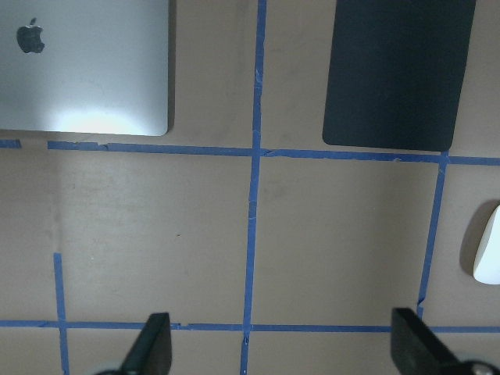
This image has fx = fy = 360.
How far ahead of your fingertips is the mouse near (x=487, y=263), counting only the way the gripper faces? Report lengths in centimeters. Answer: 30.8 centimeters.
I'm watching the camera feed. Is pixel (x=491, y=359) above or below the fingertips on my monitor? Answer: Below.
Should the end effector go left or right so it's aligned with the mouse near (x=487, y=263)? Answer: Right.
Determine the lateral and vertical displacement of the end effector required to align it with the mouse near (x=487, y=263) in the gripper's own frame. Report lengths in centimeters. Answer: Right by 29.7 centimeters, down by 7.1 centimeters.
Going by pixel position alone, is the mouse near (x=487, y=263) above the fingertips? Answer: Yes.
